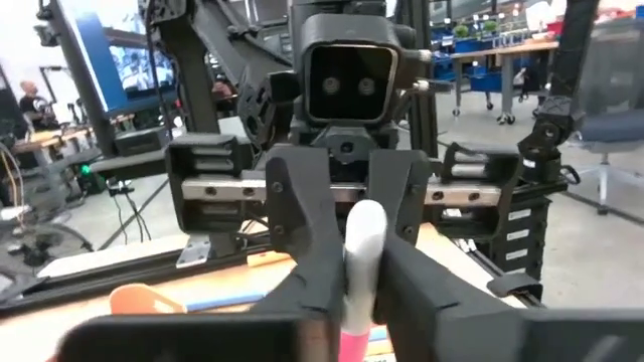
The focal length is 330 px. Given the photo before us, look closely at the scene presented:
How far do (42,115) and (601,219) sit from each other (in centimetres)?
589.4

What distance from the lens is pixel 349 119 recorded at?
0.17 meters

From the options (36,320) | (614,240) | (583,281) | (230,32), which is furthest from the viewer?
(614,240)

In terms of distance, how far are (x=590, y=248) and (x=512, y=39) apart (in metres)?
3.06

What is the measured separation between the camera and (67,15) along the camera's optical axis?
73.4cm

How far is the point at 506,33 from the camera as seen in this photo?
149.44 inches

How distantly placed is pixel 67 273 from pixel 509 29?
15.142ft

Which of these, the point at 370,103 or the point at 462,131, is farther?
the point at 462,131

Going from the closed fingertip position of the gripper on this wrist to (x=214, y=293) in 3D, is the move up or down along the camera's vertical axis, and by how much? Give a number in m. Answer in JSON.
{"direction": "down", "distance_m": 0.143}

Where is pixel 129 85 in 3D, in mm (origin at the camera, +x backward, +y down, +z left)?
(-908, -277, 548)

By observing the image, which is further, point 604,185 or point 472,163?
point 604,185

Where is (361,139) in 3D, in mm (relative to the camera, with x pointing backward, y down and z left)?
(-165, -23, -19)

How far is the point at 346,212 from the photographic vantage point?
0.590ft

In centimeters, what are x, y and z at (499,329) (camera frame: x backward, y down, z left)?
(-4.0, 1.8, -2.2)

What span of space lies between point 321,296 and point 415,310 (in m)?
0.02

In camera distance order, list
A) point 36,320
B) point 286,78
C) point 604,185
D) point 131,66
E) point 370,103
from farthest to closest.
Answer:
point 604,185 → point 131,66 → point 36,320 → point 286,78 → point 370,103

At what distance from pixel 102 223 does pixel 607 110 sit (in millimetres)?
4319

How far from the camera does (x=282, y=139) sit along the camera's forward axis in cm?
29.1

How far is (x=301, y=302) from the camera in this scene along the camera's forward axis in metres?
0.06

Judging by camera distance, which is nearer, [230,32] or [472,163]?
[472,163]

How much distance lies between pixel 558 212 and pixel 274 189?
7.832 feet

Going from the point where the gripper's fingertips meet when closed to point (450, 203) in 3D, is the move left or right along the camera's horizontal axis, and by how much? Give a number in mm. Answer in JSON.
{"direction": "right", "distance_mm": 58}

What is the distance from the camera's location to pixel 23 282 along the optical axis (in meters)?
0.56

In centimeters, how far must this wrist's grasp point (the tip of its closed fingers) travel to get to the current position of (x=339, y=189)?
6.3

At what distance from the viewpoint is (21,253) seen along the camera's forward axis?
199.4 centimetres

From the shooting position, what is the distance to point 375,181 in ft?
0.48

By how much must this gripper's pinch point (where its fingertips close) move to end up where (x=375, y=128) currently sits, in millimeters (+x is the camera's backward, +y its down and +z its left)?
(-67, -49, -18)
